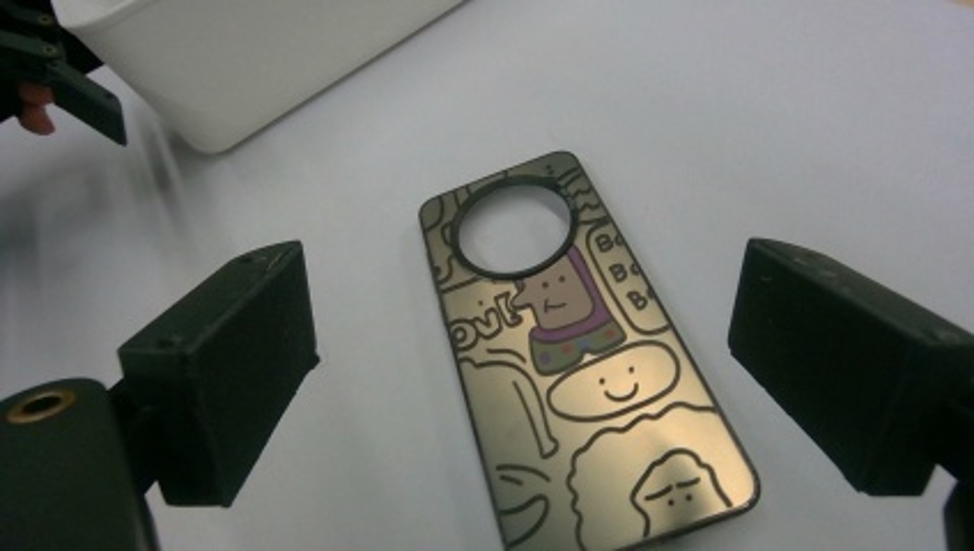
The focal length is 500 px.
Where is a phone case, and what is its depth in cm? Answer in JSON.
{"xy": [580, 368], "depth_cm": 17.4}
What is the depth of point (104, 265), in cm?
28.8
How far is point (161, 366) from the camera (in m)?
0.064
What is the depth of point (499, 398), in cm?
17.5
